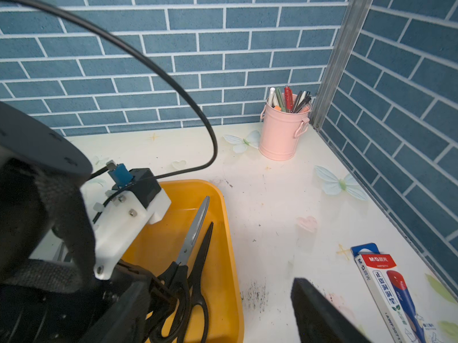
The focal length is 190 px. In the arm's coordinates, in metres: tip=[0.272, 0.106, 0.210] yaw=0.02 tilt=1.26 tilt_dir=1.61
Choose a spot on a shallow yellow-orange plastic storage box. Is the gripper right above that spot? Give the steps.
Shallow yellow-orange plastic storage box: pixel (226, 319)
Spot straight below the gripper: below the picture
Offset right in the picture ≈ 0.009 m
Offset up in the picture ≈ 0.027 m
Picture right, in the arm's axes = (cos(yaw), sin(yaw)) = (cos(0.02), sin(0.02)) = (1.000, 0.020)
Picture up, in the arm's axes = (-sin(yaw), cos(yaw)) = (-0.020, 1.000)
Move = offset right * picture right + offset up * picture up = 0.009 * (1.000, 0.020) + 0.027 * (-0.020, 1.000) = (0.008, 0.027) m
Target = tip + move = (0.272, 0.106) + (0.008, 0.027) = (0.280, 0.133) m
Length of the move = sqrt(0.008^2 + 0.027^2) = 0.028 m
Lined up (within 0.02 m)? 0.028 >= 0.02, so no
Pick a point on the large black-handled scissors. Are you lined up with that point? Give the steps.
Large black-handled scissors: pixel (175, 280)
Spot straight below the gripper: below the picture
Offset right in the picture ≈ -0.052 m
Offset up in the picture ≈ 0.051 m
Picture right, in the arm's axes = (cos(yaw), sin(yaw)) = (cos(0.02), sin(0.02)) = (1.000, 0.020)
Picture up, in the arm's axes = (-sin(yaw), cos(yaw)) = (-0.020, 1.000)
Move = offset right * picture right + offset up * picture up = -0.052 * (1.000, 0.020) + 0.051 * (-0.020, 1.000) = (-0.053, 0.050) m
Target = tip + move = (0.272, 0.106) + (-0.053, 0.050) = (0.219, 0.156) m
Length of the move = sqrt((-0.053)^2 + 0.050^2) = 0.073 m
Lined up (within 0.02 m)? 0.073 >= 0.02, so no
